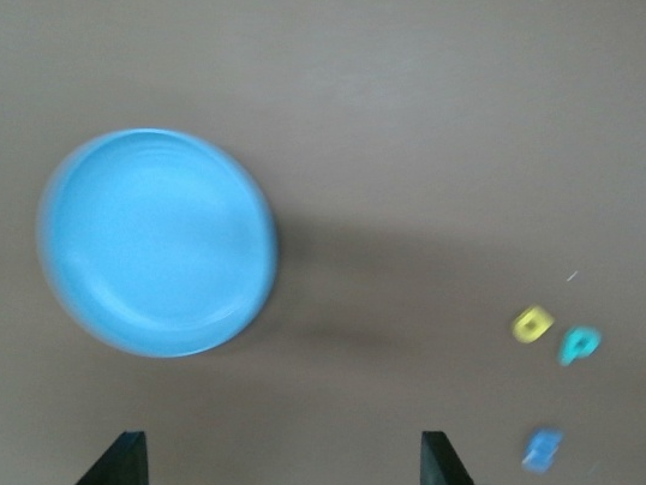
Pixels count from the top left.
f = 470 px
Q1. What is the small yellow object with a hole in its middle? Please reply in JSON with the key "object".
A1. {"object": "small yellow piece shaped like a letter or number"}

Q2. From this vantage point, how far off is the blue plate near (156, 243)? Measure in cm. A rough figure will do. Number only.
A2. 41

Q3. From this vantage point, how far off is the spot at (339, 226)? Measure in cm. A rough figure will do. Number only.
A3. 40

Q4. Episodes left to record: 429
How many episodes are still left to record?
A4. 429 episodes

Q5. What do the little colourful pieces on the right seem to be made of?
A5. They seem to be made of plastic or foam.

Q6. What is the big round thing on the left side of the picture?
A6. A blue plate

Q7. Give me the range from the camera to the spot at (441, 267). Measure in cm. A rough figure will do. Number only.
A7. 41

